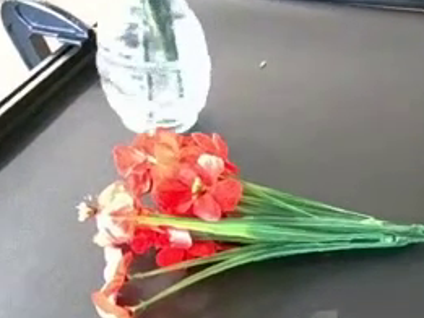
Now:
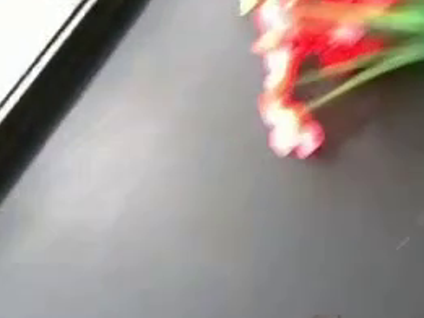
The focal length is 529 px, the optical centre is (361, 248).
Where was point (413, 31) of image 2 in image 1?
[246, 237]
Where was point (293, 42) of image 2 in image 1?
[126, 247]
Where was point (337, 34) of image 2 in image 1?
[171, 239]
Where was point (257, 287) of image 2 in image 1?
out of view
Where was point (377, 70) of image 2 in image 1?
[213, 270]
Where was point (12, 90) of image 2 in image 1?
out of view
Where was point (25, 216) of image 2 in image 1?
out of view
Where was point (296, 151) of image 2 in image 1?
out of view
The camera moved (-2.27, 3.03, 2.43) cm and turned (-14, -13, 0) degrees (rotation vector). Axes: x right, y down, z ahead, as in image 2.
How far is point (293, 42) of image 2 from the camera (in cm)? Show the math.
In image 1: (126, 247)
Lens distortion: small
With the camera's turn undone = (126, 247) rotated by (14, 13, 0) degrees = (254, 119)
Disparity in y = 119 - 42 = 77 px
Pixels from centre = 119 - 248 = -129 px
Depth = (focal length · move down - pixels from centre · move ahead) / disparity = (529 · 3.03 - (-129) · 2.43) / 77 = (1602.87 - (-313.47)) / 77 = 1916.34 / 77 = 24.9 cm
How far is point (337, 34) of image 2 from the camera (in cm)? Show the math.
In image 1: (171, 239)
Lens distortion: small
With the camera's turn undone = (171, 239) rotated by (14, 13, 0) degrees = (295, 110)
Disparity in y = 110 - 34 = 76 px
Pixels from centre = 110 - 248 = -138 px
Depth = (focal length · move down - pixels from centre · move ahead) / disparity = (529 · 3.03 - (-138) · 2.43) / 76 = (1602.87 - (-335.34)) / 76 = 1938.21 / 76 = 25.5 cm
